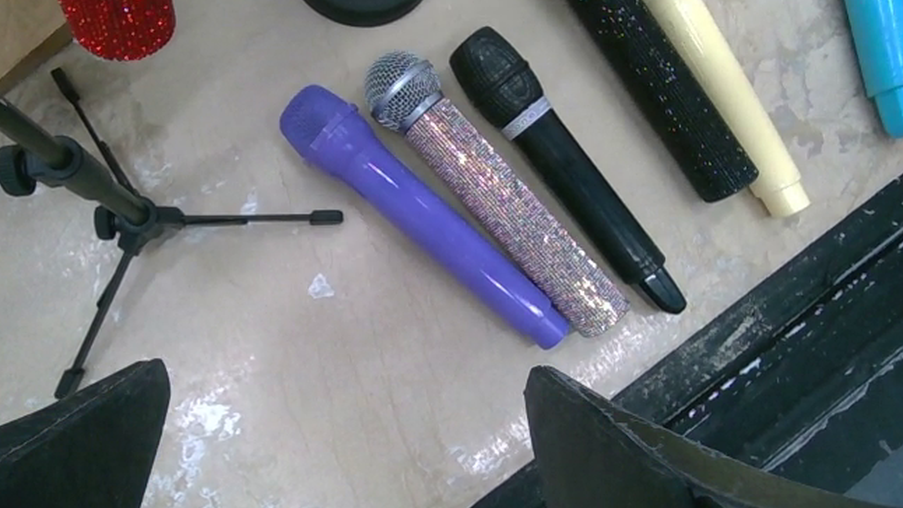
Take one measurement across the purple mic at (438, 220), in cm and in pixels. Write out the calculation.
True size ≈ 23.1 cm
Edge pixels: (290, 101), (568, 325)
Size in the image = √((568 - 290)² + (325 - 101)²) = 357 px
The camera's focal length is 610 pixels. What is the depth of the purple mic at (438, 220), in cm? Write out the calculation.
Distance = focal length × true size / size in the image = 610 × 23.1 / 357 = 39.5 cm
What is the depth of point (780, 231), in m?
0.448
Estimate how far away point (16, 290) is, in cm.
38.9
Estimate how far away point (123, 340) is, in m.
0.394
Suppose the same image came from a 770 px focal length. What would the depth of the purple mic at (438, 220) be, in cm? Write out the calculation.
Distance = focal length × true size / size in the image = 770 × 23.1 / 357 = 49.8 cm
